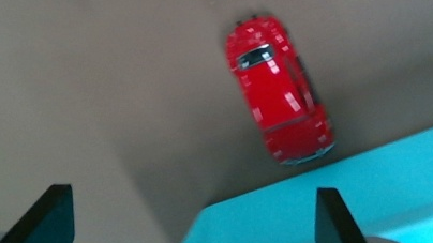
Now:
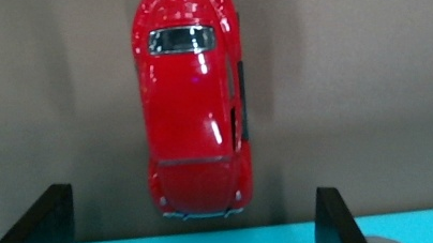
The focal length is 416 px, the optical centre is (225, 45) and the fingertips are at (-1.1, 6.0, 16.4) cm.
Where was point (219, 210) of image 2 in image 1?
[313, 152]
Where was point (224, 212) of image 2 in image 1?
[318, 153]
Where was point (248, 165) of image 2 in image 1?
[324, 117]
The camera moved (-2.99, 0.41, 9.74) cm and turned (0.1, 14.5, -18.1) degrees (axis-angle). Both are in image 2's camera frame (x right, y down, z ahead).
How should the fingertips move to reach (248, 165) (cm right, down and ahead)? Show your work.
Match in image 1: (324, 117)
Lens distortion: small
Without the rotation = (324, 117) rotated by (-0.1, -14.5, 18.1) degrees = (192, 127)
Parallax in x = 192 − 248 = -56 px
Pixels from centre = 192 − 225 = -33 px
Depth = (focal length × move right − pixels from centre × move ahead) ÷ parallax = (416 × (-2.99) − (-33) × 9.74) ÷ (-56) = (-1243.84 − (-321.42)) ÷ (-56) = -922.42 ÷ (-56) = 16.5 cm
Right of the camera = (x − centre x) × depth ÷ focal length = (248 − 225) × 16.5 ÷ 416 = 0.9 cm
Down from the camera = (y − centre y) × depth ÷ focal length = (165 − 45) × 16.5 ÷ 416 = 4.8 cm
Offset = (right, down, depth) − fingertips = (0.9, 4.8, 16.5) − (-1.1, 6.0, 16.4) = (2.0, -1.2, 0.1) cm
Would closing now pinch that exact spot? maybe
